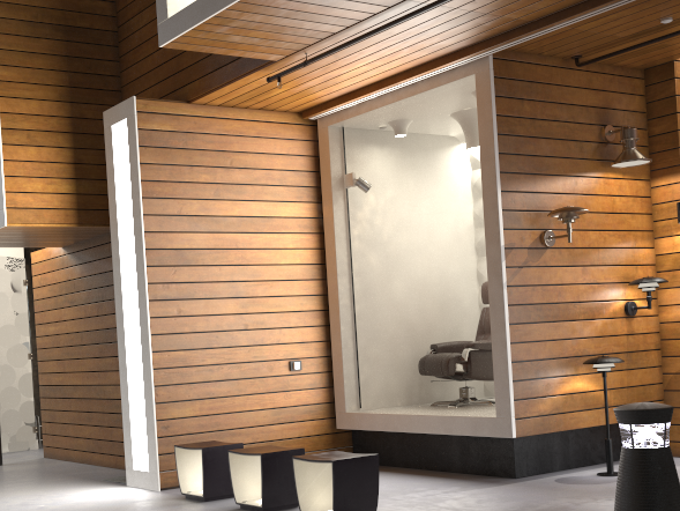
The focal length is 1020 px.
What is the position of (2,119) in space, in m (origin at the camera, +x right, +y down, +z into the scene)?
(-2.83, -1.15, 8.52)

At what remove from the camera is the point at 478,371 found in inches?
337

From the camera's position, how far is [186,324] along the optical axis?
317 inches

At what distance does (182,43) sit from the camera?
671cm

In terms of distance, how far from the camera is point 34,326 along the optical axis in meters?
12.9

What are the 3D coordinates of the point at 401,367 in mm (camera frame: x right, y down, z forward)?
(543, 993, 9149)

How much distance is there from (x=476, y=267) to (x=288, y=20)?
161 inches

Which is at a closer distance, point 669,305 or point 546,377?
point 546,377

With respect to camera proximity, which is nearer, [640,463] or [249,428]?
[640,463]

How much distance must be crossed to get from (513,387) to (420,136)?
10.1 ft

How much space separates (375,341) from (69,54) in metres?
3.67

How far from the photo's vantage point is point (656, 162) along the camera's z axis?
8.43 m

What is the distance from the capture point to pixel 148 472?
787 centimetres

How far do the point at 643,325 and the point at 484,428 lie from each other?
169 cm

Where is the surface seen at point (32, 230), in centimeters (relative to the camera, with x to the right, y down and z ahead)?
(-270, -23, 887)

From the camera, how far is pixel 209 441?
7.54m

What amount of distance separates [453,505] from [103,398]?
4.40 meters

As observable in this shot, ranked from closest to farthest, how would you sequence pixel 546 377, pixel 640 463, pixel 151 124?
pixel 640 463, pixel 546 377, pixel 151 124

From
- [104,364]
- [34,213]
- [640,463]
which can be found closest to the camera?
[640,463]

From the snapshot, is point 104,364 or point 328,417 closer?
point 328,417

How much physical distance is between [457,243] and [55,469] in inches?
174

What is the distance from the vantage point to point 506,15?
676 centimetres

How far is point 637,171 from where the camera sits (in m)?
8.38
